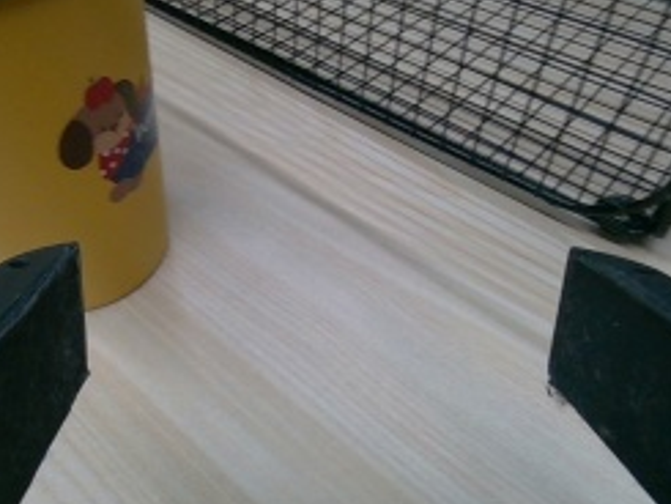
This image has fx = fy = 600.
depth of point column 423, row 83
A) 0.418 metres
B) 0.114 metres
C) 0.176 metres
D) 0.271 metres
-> D
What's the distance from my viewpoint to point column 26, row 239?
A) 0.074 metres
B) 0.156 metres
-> B
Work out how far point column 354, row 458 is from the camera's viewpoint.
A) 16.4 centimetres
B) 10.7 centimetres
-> A
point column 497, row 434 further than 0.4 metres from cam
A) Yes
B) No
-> B
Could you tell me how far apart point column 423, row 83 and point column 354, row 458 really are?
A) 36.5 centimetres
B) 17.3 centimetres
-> B
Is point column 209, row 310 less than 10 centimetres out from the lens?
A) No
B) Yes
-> A
